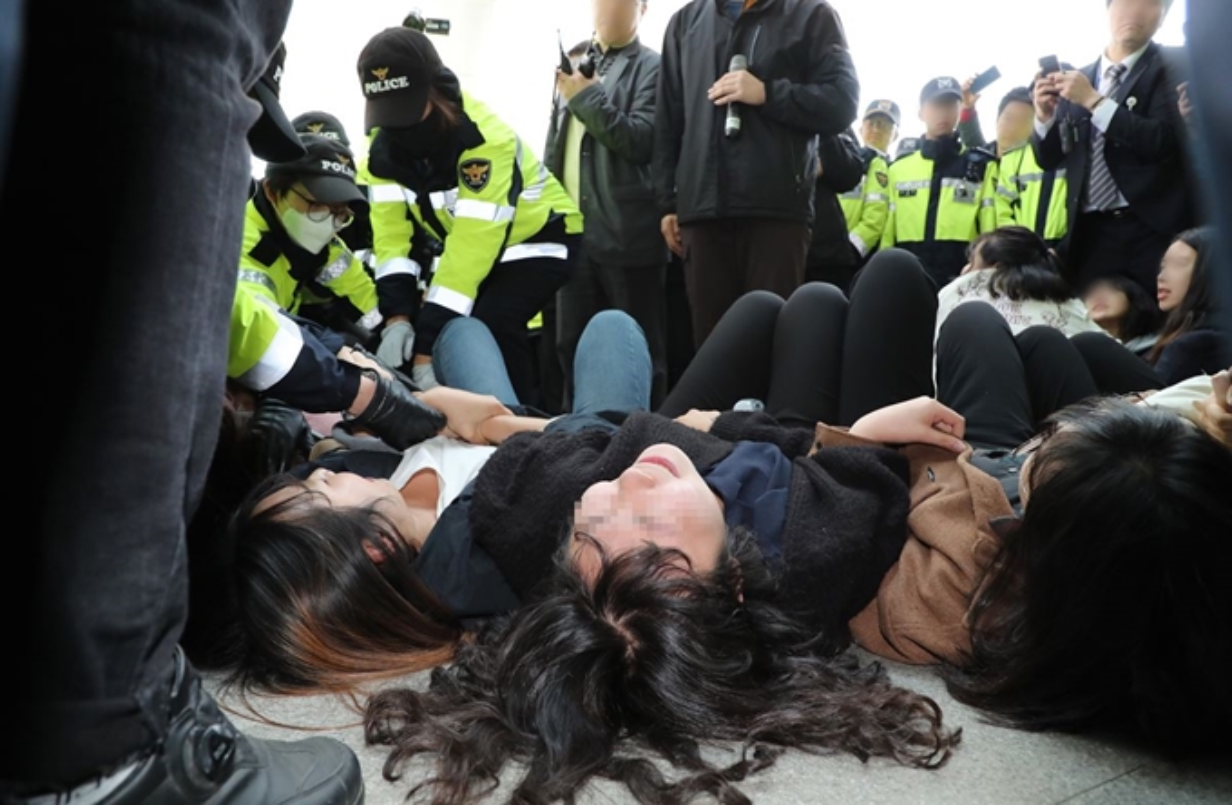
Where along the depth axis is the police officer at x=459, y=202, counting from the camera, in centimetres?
294.3 cm
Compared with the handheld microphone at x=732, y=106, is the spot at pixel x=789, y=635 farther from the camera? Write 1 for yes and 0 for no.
0
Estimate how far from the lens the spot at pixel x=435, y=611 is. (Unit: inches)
71.2 in
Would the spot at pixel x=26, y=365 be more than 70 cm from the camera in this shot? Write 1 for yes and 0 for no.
1
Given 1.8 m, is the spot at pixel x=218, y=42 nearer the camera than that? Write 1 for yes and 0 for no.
1
